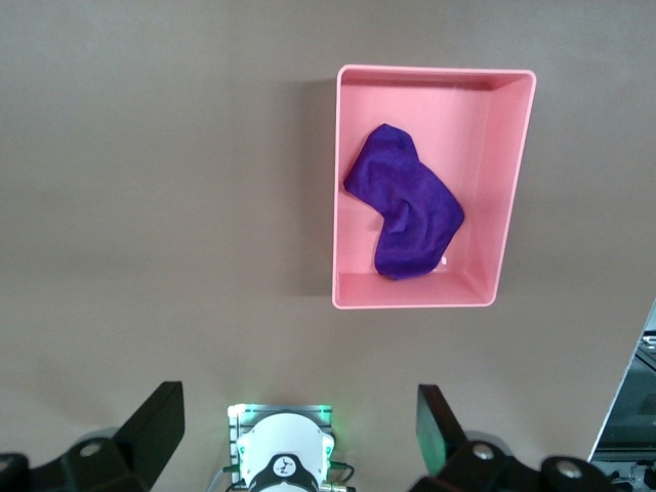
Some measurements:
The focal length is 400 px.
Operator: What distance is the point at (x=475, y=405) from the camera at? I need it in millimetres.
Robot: 782 mm or so.
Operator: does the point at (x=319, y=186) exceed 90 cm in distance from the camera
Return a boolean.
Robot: False
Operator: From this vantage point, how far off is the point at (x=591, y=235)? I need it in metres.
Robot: It's roughly 0.659 m from the lens.
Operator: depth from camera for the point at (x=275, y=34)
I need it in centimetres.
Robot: 52.2 cm, roughly.
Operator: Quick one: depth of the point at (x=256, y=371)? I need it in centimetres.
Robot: The depth is 72.0 cm.
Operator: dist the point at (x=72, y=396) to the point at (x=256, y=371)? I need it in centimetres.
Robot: Roughly 34.0 cm.
